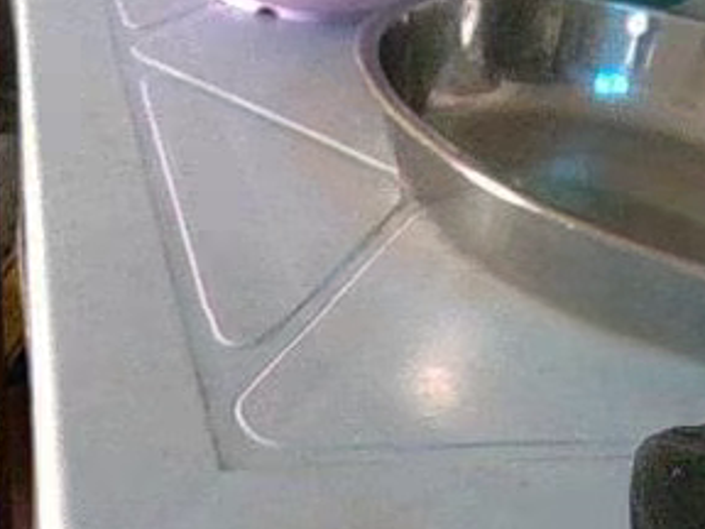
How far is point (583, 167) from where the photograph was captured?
0.935ft

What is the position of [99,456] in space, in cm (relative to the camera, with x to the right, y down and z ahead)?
(-4.1, 3.1, 15.7)

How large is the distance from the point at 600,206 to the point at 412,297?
3.07 inches

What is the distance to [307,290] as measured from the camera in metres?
0.21

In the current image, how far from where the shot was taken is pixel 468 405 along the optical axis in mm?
188

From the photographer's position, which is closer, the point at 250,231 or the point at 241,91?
the point at 250,231

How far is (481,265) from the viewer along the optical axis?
0.758ft

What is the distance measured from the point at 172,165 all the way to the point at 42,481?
0.359 ft

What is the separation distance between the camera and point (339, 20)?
344 mm

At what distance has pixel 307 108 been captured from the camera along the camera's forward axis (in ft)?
0.94

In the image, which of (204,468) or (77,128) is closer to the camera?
(204,468)

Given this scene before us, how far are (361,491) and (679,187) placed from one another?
6.40 inches

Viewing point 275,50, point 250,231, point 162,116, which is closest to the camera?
point 250,231

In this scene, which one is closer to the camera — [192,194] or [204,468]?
[204,468]

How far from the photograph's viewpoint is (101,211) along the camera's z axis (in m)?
0.22

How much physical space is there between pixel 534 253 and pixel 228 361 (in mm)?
67

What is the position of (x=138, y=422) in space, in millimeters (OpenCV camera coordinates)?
(-37, 27, 166)

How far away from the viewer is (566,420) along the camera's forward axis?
190 millimetres

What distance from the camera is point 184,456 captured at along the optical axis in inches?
6.33

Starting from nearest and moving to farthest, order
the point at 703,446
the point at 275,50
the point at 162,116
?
the point at 703,446, the point at 162,116, the point at 275,50

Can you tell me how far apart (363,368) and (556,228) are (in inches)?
1.78

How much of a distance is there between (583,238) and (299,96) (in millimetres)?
123

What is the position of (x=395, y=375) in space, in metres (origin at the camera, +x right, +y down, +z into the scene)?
(0.008, 0.022, 0.191)
